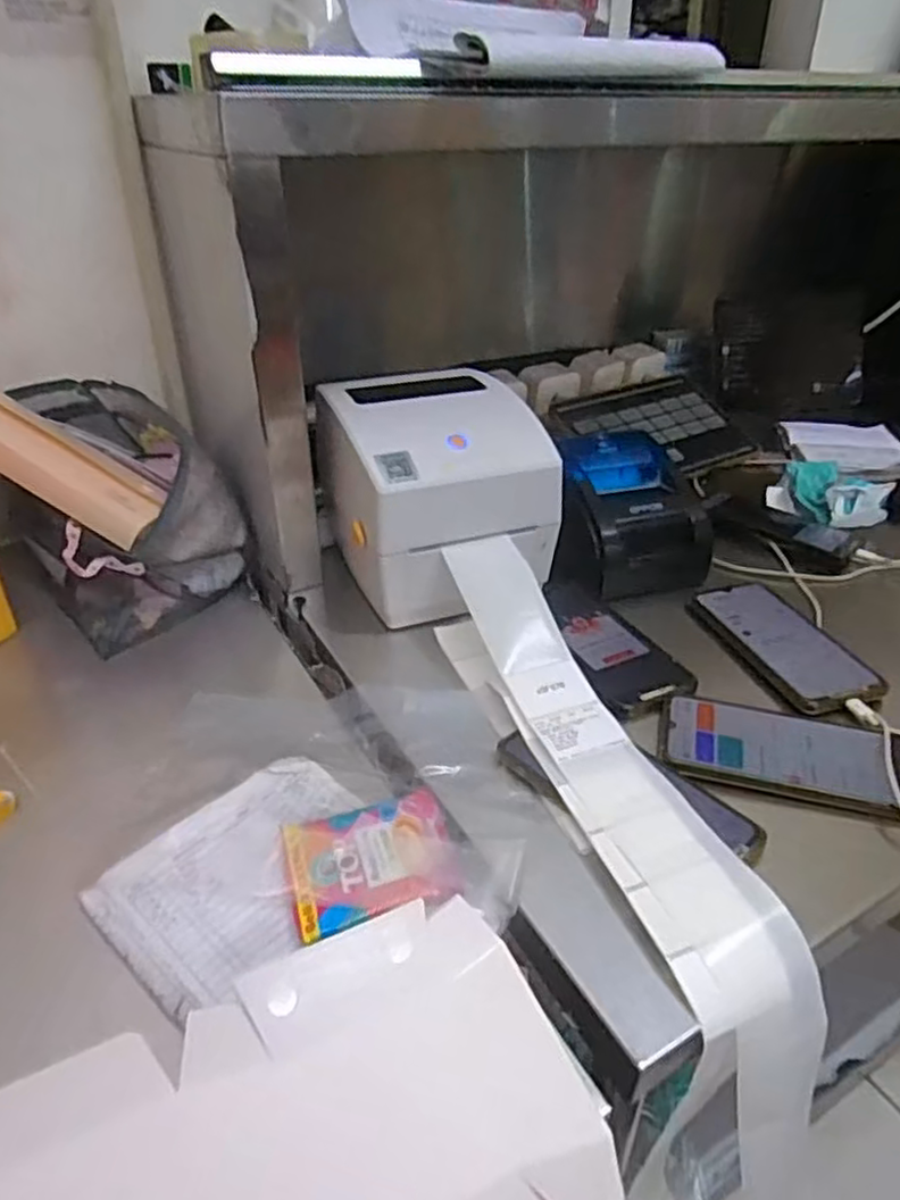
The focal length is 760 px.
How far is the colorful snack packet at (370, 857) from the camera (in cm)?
48.1
